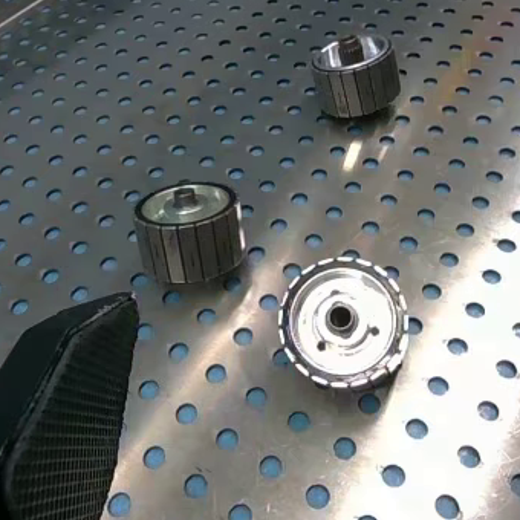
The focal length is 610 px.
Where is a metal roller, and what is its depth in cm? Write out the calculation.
Position in the image: (187, 224)
Edges: (138, 240), (240, 226)
Apparent size = √((240 − 138)² + (240 − 226)²) = 103 px
True size ≈ 3.8 cm
Depth = focal length × true size / apparent size = 610 × 3.8 / 103 = 22.5 cm
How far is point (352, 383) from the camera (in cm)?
18.2
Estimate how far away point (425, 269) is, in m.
0.23
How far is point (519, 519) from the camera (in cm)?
16.9
